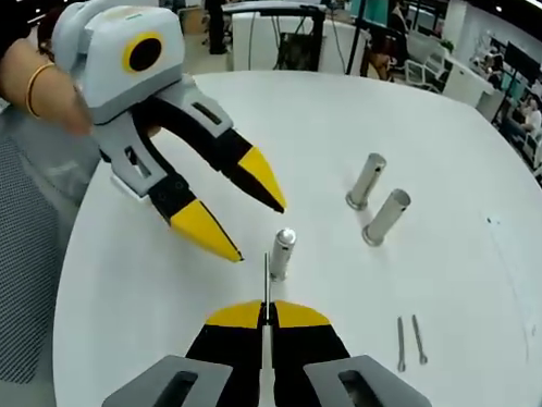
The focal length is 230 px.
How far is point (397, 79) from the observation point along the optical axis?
1.828 meters

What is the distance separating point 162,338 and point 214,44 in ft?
12.013

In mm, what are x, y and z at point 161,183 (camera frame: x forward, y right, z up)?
(123, -63, 12)

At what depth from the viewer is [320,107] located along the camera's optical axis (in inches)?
15.04

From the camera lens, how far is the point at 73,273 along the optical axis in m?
0.163

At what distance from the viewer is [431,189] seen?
0.901 ft

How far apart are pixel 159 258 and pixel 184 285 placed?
37 millimetres

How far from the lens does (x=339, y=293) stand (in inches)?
7.23

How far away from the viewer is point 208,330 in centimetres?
7.5

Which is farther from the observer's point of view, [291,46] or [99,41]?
[291,46]

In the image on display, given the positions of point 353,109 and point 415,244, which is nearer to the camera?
point 415,244

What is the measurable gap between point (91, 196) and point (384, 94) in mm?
622

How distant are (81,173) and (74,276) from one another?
0.534 feet

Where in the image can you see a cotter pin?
(266, 276)

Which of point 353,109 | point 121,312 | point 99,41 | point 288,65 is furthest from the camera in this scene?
point 288,65

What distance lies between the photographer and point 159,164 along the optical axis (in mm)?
125

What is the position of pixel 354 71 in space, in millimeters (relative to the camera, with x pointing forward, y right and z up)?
(1714, 762, 1170)

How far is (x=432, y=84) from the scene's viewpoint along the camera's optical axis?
2.479 metres
